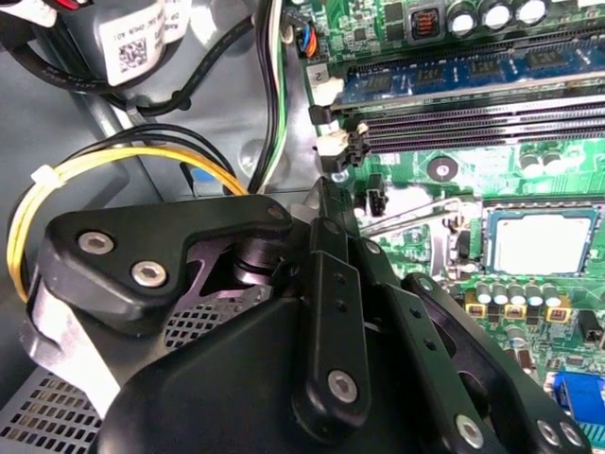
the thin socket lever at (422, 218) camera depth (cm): 16.7
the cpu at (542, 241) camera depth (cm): 15.6
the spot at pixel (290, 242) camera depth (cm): 11.2
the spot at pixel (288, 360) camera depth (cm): 7.0
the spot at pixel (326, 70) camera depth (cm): 13.9
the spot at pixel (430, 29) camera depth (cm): 11.5
